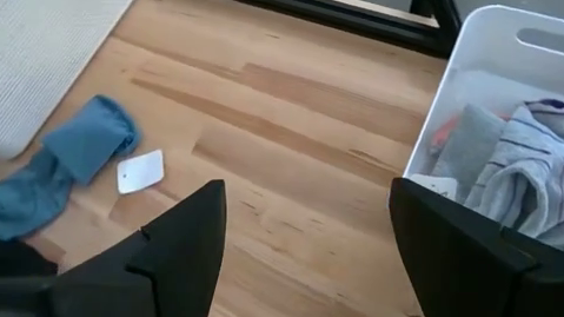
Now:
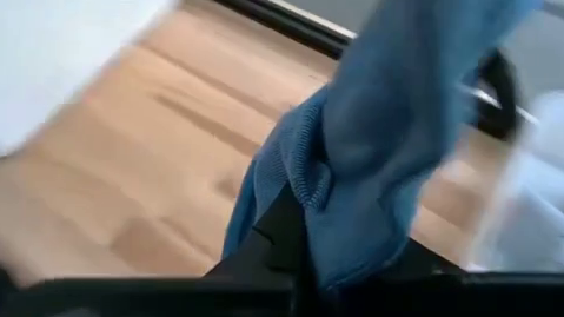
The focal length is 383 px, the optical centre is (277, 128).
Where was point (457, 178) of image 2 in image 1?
[411, 104]
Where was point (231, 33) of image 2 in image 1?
[191, 9]
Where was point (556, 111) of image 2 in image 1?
[485, 23]
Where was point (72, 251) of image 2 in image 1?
[82, 225]
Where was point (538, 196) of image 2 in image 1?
[476, 105]
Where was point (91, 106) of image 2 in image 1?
[78, 100]
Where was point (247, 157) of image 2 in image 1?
[219, 119]
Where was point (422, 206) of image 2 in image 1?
[380, 135]
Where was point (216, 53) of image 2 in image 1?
[180, 31]
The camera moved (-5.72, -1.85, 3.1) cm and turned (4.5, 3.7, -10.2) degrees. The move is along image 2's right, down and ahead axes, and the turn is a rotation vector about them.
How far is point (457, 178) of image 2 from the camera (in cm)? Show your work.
Match in image 1: (411, 104)
Lens distortion: small
With the camera's turn undone = (411, 104) rotated by (-4.5, -3.7, 10.2) degrees = (383, 156)
Parallax in x = 383 - 457 = -74 px
Pixels from centre = 383 - 277 = 106 px
Depth = (focal length * move right - pixels from centre * move ahead) / parallax = (383 * (-5.72) - 106 * 3.1) / (-74) = (-2190.76 - 328.6) / (-74) = -2519.36 / (-74) = 34.0 cm
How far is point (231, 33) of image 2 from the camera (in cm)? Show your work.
Match in image 1: (191, 9)
Lens distortion: small
With the camera's turn undone = (191, 9) rotated by (-4.5, -3.7, 10.2) degrees = (187, 24)
Parallax in x = 187 - 231 = -44 px
Pixels from centre = 187 - 277 = -90 px
Depth = (focal length * move right - pixels from centre * move ahead) / parallax = (383 * (-5.72) - (-90) * 3.1) / (-44) = (-2190.76 - (-279)) / (-44) = -1911.76 / (-44) = 43.4 cm
